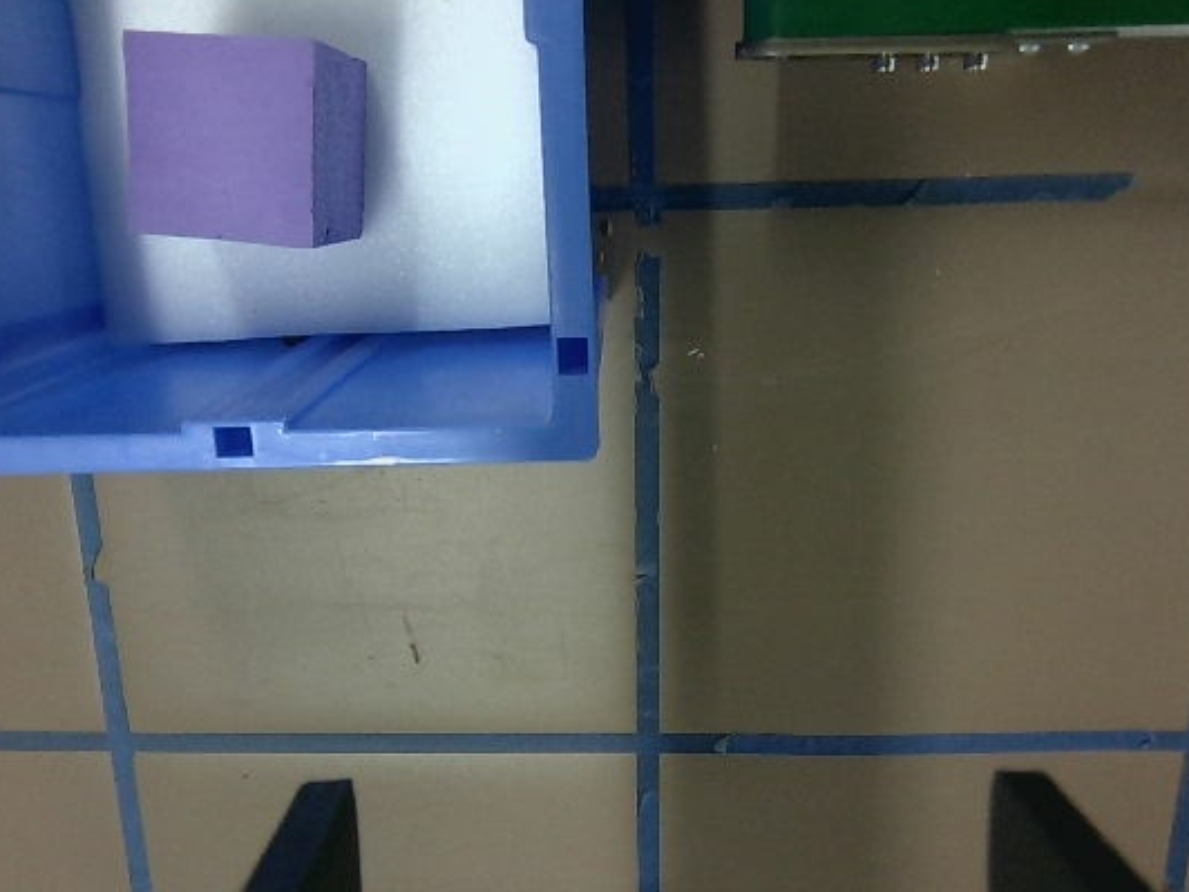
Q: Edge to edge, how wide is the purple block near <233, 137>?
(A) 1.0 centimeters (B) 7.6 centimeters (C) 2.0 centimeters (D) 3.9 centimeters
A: B
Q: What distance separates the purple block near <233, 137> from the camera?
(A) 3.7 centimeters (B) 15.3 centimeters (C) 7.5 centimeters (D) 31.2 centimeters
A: D
